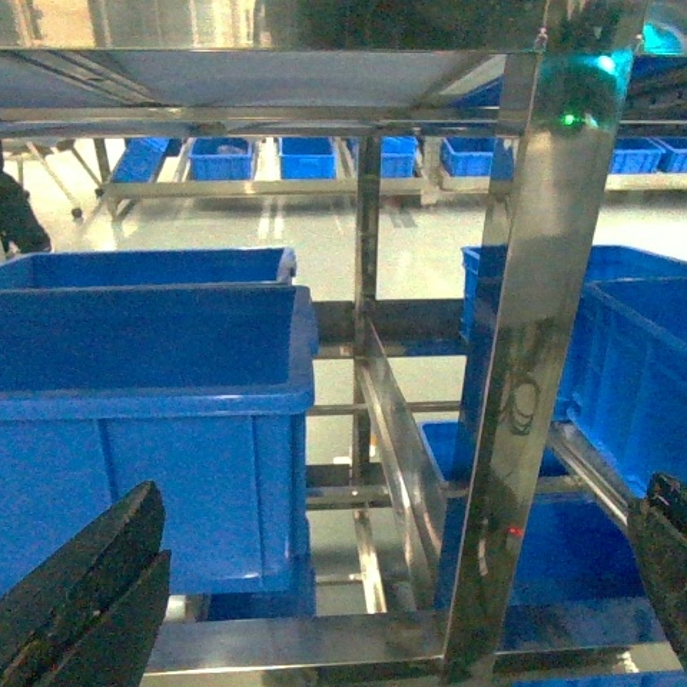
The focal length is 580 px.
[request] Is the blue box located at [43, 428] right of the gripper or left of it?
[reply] Left, judging by the image.
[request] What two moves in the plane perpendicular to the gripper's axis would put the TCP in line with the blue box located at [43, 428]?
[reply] It's 209 mm to the left and 160 mm down in the gripper's frame.
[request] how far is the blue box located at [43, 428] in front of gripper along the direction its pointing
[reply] 225 mm more.
